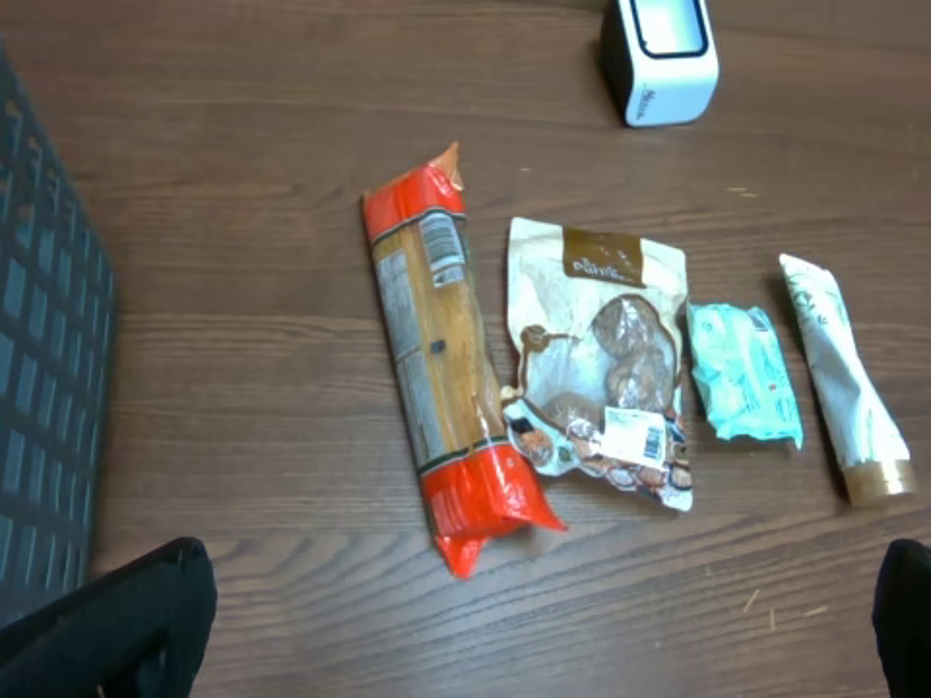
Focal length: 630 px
- Does nudging the orange-ended long packet seen at (478, 477) on its left side, as the camera sees it, move it farther or closer, relative to the white barcode scanner?
= closer
- If the white barcode scanner and the orange-ended long packet seen at (478, 477) swapped places, which one would move leftward in the picture, the orange-ended long packet seen at (478, 477) or the white barcode scanner?
= the white barcode scanner
- If y coordinates were measured upward from the bottom edge of the photo, which of the small teal packet seen at (739, 375) or the white barcode scanner would have the larger y?
= the white barcode scanner
